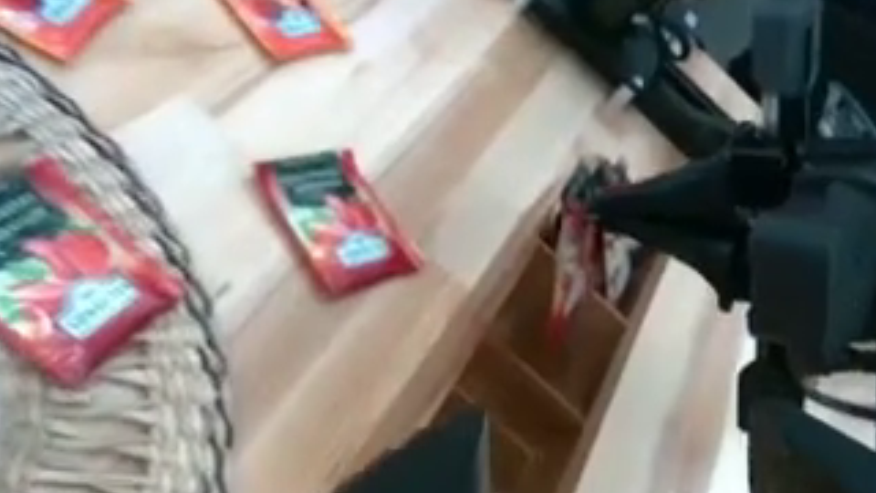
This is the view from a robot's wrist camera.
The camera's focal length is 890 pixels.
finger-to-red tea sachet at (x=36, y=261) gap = 28.6 cm
